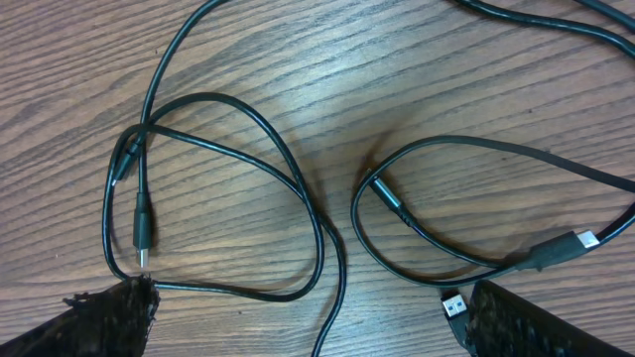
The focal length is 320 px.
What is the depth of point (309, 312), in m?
0.220
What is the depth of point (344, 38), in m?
0.179
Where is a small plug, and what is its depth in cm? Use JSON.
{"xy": [142, 233], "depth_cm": 21.1}
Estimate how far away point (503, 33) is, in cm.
16.8
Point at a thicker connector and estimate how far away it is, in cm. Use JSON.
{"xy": [563, 248], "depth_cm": 17.1}
